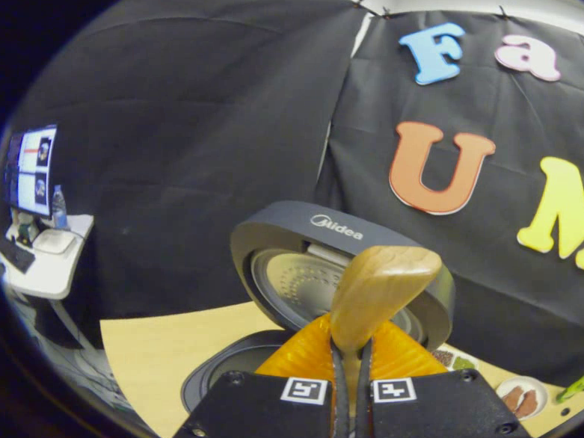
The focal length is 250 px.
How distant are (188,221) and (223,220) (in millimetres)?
169

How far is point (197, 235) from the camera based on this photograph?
104.8 centimetres

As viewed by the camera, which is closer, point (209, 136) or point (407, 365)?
point (407, 365)

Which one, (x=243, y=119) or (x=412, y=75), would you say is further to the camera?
(x=243, y=119)

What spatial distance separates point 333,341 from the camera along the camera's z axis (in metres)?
0.10

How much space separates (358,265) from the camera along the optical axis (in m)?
0.08

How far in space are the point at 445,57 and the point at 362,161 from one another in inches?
23.73

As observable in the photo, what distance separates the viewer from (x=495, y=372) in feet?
1.10

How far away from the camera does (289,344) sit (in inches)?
4.13

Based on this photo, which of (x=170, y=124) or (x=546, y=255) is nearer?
(x=546, y=255)

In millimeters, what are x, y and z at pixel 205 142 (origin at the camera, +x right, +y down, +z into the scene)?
(-369, -346, 900)

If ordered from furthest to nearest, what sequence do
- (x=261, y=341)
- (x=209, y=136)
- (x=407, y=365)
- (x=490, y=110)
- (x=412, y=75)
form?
1. (x=209, y=136)
2. (x=412, y=75)
3. (x=490, y=110)
4. (x=261, y=341)
5. (x=407, y=365)

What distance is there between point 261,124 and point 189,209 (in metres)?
0.50

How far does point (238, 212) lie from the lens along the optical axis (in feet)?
3.59

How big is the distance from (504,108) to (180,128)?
115.2 cm

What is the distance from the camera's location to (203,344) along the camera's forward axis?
446 mm

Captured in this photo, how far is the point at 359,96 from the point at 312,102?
0.653 feet

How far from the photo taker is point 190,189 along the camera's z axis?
0.95m

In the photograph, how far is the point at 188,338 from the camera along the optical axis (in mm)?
453

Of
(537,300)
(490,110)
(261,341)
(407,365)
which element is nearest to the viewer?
(407,365)

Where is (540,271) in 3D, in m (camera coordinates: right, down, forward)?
(0.675, 0.176, 0.383)

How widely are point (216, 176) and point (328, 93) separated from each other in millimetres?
628

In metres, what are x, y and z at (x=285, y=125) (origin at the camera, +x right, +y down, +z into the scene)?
(-0.039, -0.400, 0.854)
